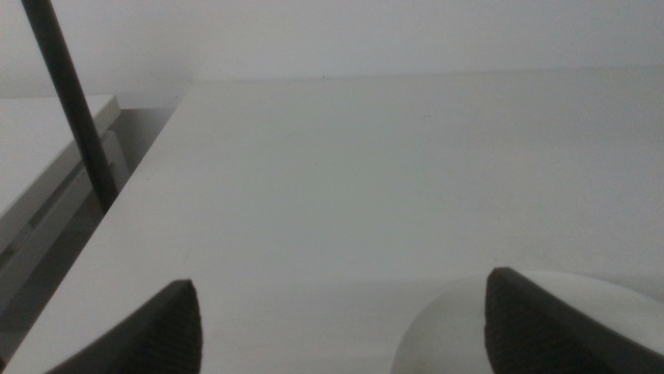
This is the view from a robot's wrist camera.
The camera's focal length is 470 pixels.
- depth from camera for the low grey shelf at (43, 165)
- 45.1 centimetres
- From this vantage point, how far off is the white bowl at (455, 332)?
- 26.6 centimetres
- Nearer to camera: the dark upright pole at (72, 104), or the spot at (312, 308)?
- the spot at (312, 308)
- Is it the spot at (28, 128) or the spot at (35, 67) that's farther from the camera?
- the spot at (35, 67)
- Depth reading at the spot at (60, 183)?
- 46.3 centimetres
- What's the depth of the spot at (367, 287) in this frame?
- 30.2 centimetres
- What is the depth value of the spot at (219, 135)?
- 50.2 centimetres
